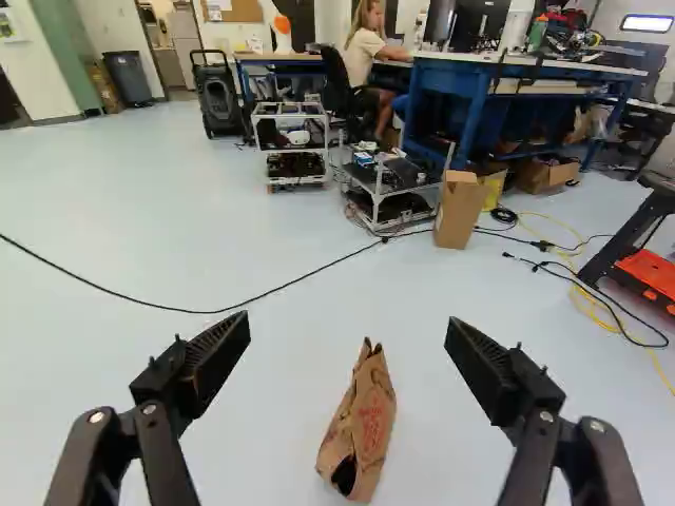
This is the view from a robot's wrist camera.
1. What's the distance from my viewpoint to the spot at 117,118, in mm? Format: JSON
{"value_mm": 4195}
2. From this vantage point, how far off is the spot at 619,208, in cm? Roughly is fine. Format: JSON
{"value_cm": 221}
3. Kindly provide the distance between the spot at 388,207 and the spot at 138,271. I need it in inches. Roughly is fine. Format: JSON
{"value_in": 64}
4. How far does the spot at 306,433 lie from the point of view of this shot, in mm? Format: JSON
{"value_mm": 867}
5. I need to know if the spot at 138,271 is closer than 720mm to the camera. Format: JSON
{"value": false}
